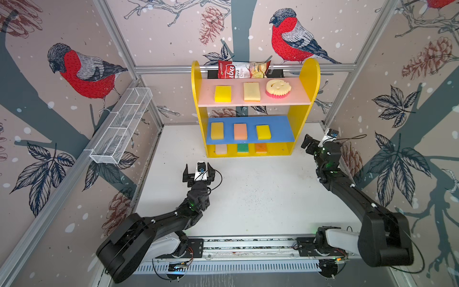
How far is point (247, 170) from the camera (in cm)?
100.2
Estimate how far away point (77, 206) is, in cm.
62.5
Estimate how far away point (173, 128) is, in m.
1.239
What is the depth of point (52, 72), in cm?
55.0
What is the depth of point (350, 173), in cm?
103.1
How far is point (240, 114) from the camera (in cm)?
122.8
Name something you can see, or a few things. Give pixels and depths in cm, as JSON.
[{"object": "cream beige sponge", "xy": [251, 90], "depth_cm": 78.2}, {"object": "smiley face sponge", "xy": [277, 89], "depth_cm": 75.4}, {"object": "yellow rectangular sponge", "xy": [217, 129], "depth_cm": 98.1}, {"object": "green scouring sponge", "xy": [242, 148], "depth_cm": 106.7}, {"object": "salmon pink sponge", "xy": [240, 130], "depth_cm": 97.1}, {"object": "small bright yellow sponge", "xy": [264, 132], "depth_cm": 96.0}]
